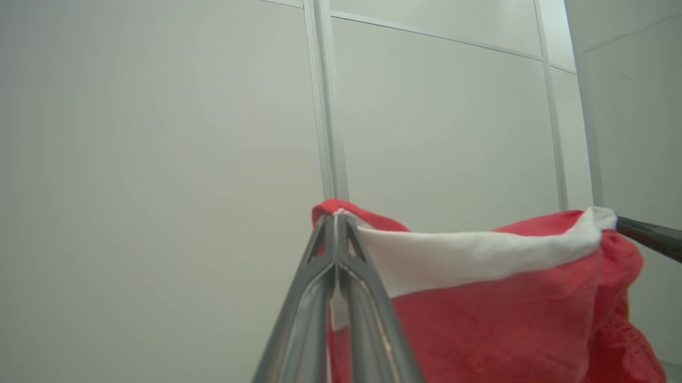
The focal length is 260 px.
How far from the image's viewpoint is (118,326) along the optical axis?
0.46 meters

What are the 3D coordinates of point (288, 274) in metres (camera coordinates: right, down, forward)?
(-0.125, 0.170, 0.607)

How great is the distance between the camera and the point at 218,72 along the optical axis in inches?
21.63

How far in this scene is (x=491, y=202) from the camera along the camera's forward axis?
0.92m

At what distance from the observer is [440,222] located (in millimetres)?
814

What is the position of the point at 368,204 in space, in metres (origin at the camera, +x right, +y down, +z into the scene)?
(0.073, 0.005, 0.710)

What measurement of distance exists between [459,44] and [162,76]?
0.89 m

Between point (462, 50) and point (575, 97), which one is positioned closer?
point (462, 50)

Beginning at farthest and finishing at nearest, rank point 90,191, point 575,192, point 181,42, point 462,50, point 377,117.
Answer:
1. point 575,192
2. point 462,50
3. point 377,117
4. point 181,42
5. point 90,191

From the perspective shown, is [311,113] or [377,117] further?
[377,117]

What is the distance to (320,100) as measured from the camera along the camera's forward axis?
0.65 meters

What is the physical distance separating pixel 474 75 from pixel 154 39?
940 millimetres

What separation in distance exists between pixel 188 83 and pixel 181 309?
0.46 metres

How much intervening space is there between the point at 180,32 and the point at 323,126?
35.0 centimetres

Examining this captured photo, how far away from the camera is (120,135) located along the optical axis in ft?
1.55

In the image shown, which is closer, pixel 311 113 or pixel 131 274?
pixel 131 274

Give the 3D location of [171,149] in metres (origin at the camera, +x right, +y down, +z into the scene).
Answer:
(-0.338, -0.104, 0.511)

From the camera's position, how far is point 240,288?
0.56m

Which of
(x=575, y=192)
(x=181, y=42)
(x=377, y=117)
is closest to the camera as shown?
(x=181, y=42)

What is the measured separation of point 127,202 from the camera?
0.48 metres

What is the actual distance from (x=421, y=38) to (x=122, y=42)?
77.2cm

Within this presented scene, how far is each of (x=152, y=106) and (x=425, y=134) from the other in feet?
2.29

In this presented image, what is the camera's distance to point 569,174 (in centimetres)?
102.3
